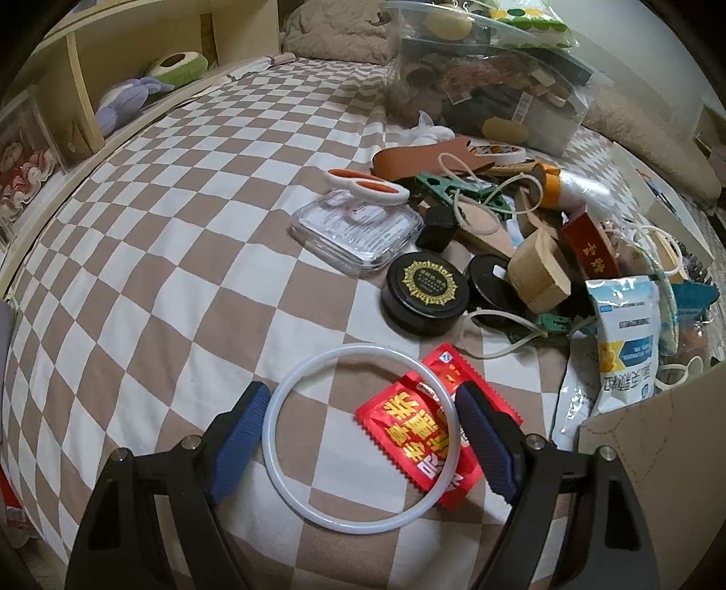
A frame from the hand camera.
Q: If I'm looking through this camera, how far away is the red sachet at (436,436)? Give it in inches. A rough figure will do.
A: ~4 in
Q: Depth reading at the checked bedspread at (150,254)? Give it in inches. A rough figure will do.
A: ~6 in
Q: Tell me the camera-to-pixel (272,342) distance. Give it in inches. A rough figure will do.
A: ~5 in
